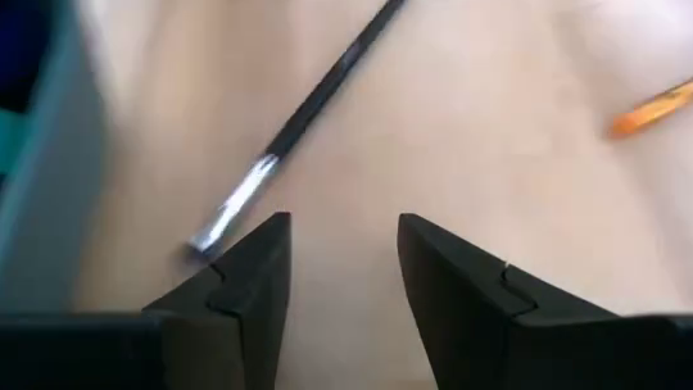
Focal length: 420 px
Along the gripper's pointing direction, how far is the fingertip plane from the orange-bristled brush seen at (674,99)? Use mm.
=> I'd say 40 mm.
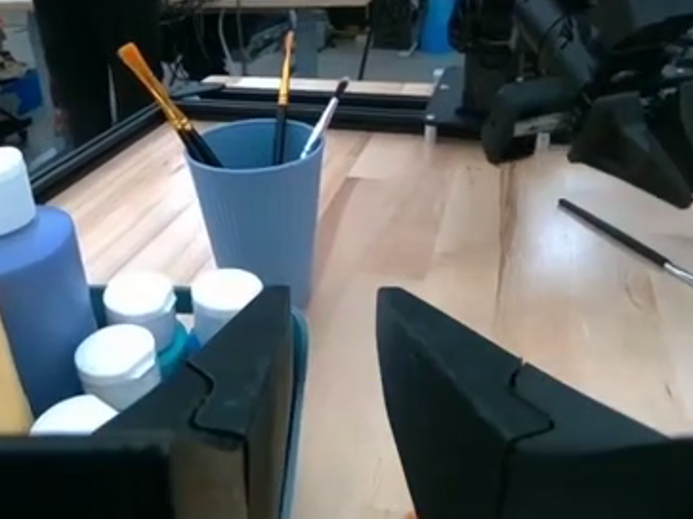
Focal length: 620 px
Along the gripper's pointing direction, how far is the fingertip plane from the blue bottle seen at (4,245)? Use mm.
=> I'd say 87 mm.
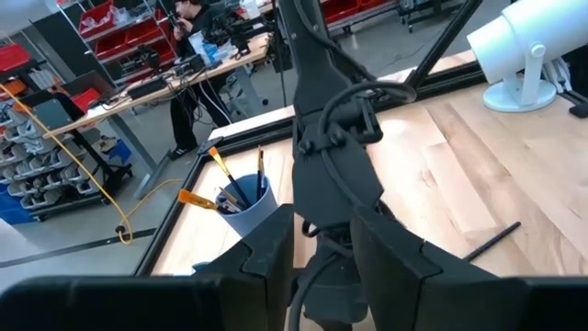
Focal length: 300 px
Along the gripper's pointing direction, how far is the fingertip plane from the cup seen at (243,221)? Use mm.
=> I'd say 238 mm.
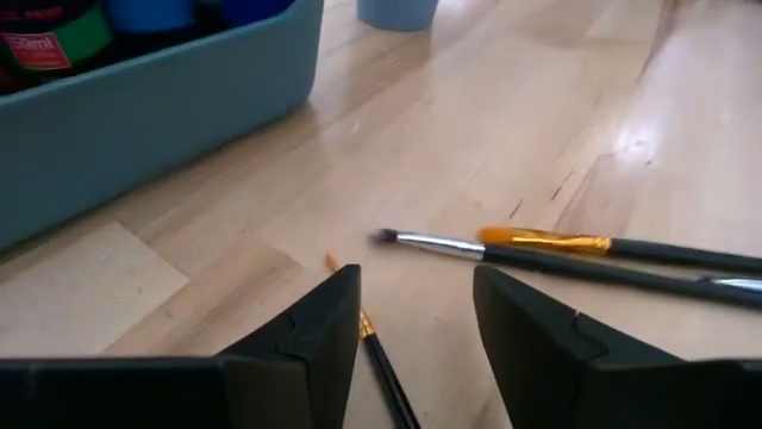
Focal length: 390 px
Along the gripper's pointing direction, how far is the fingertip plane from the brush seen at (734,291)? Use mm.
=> I'd say 20 mm.
